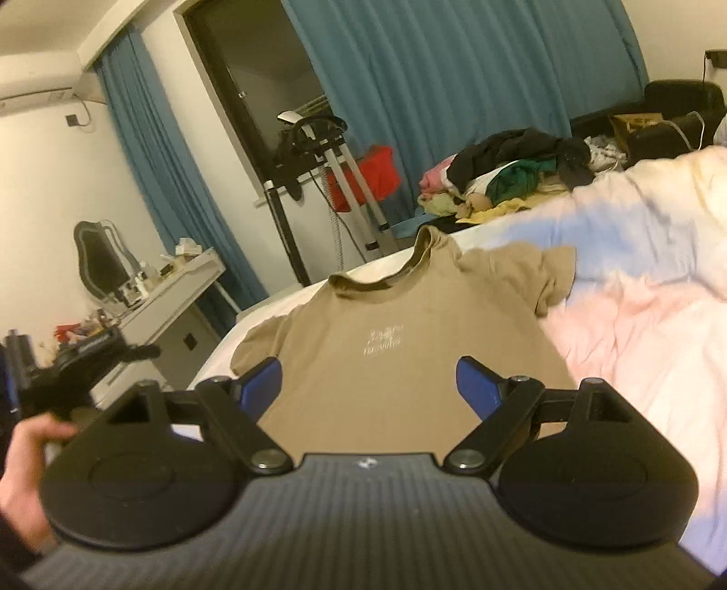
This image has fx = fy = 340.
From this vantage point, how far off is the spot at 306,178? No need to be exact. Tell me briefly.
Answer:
Close to 185 centimeters.
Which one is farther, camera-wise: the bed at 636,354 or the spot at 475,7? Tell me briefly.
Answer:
The farther one is the spot at 475,7.
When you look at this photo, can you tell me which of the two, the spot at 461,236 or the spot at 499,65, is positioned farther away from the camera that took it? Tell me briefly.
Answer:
The spot at 499,65 lies farther out.
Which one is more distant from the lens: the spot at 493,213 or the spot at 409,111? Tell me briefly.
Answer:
It would be the spot at 409,111.
